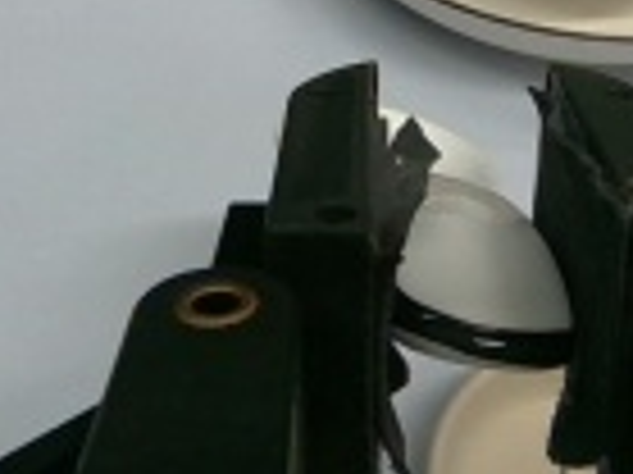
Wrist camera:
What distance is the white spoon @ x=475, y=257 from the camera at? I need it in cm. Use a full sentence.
The estimated depth of the white spoon @ x=475, y=257 from the camera is 9.9 centimeters.
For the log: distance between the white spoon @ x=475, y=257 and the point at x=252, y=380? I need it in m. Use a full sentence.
The point at x=252, y=380 lies at a distance from the white spoon @ x=475, y=257 of about 0.039 meters.
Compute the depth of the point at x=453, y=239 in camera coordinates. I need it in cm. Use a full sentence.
Measured from the camera, the point at x=453, y=239 is 10.2 centimeters away.
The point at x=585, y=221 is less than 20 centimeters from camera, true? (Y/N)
Y
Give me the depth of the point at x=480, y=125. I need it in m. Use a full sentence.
The point at x=480, y=125 lies at roughly 0.293 meters from the camera.
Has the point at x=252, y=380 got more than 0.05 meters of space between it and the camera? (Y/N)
Y
